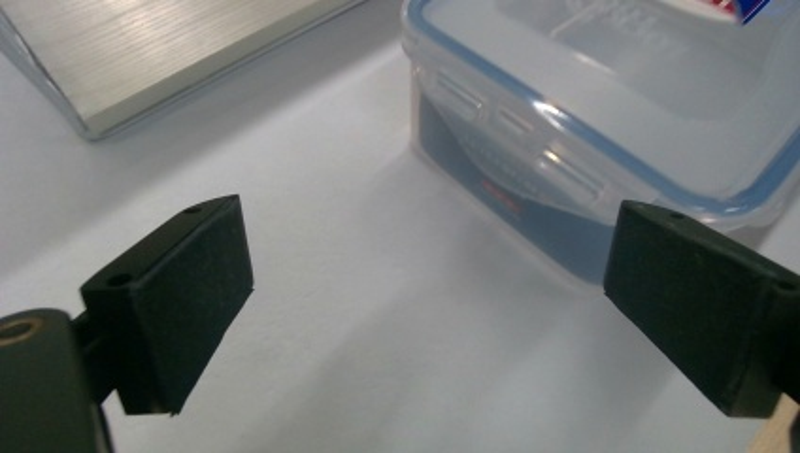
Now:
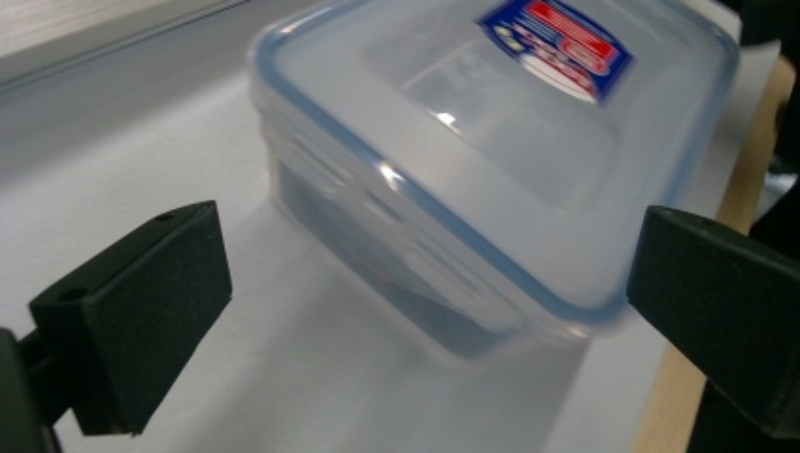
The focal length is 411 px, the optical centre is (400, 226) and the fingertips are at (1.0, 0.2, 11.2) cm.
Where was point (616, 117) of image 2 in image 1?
[768, 39]
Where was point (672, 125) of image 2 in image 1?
out of view
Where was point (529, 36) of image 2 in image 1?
out of view
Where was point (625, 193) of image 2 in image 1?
[773, 105]
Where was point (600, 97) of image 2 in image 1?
[742, 13]
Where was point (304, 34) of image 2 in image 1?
out of view
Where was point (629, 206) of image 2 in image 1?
[777, 116]
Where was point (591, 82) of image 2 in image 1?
[731, 0]
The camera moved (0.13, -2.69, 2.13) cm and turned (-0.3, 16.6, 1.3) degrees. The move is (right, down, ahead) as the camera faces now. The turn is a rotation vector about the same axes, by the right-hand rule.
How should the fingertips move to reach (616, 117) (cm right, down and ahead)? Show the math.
In image 1: (768, 39)
Lens distortion: small
Corrected for the turn = (768, 39) rotated by (0.3, -16.6, -1.3) degrees = (591, 64)
Disparity in y = 64 - 117 = -53 px
Pixels from centre = 64 - 226 = -162 px
Depth = (focal length · move down - pixels from centre · move ahead) / disparity = (411 · (-2.69) - (-162) · 2.13) / (-53) = (-1105.59 - (-345.06)) / (-53) = -760.53 / (-53) = 14.3 cm
Right of the camera = (x - centre x) · depth / focal length = (616 - 400) · 14.3 / 411 = 7.5 cm
Down from the camera = (y - centre y) · depth / focal length = (117 - 226) · 14.3 / 411 = -3.8 cm
From the fingertips = (right, down, depth) - fingertips = (7.5, -3.8, 14.3) - (1.0, 0.2, 11.2) = (6.5, -4.0, 3.1) cm
If I closed now, would that point be between the fingertips? no
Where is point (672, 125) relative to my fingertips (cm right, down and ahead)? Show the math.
In image 1: out of view, so can't triangulate
Depth ≈ 14.3 cm
Right of the camera ≈ 9.6 cm
Down from the camera ≈ -3.6 cm
From the fingertips = (right, down, depth) - fingertips = (9.6, -3.6, 14.3) - (1.0, 0.2, 11.2) = (8.6, -3.8, 3.1) cm
If I closed now, would that point be between the fingertips? no
